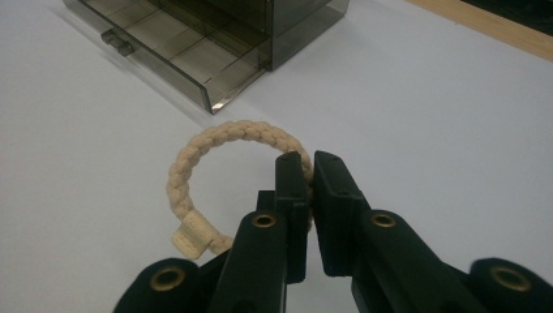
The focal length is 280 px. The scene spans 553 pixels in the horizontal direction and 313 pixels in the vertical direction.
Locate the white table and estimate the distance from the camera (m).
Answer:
(423,118), 0.244 m

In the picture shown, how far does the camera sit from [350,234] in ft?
0.24

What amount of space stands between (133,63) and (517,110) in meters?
0.35

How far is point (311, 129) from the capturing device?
0.758ft

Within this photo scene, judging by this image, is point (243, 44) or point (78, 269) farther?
point (243, 44)

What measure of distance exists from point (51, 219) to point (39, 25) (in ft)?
0.74

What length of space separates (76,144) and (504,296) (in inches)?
9.96

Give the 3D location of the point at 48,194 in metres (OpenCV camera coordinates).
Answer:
(-0.153, 0.026, 0.189)

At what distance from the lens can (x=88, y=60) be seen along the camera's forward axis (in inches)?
10.38

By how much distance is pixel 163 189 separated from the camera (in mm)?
196

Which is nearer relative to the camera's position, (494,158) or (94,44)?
(494,158)

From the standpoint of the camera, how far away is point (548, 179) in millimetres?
215

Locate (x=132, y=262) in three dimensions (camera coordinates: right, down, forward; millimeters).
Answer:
(-86, 64, 168)

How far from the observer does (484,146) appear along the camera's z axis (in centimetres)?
23.0

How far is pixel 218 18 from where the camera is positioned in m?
0.26

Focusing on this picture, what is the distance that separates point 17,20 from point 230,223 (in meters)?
0.32

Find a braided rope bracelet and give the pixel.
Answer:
[196,179]

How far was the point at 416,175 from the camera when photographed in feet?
0.69

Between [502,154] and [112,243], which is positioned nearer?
[112,243]
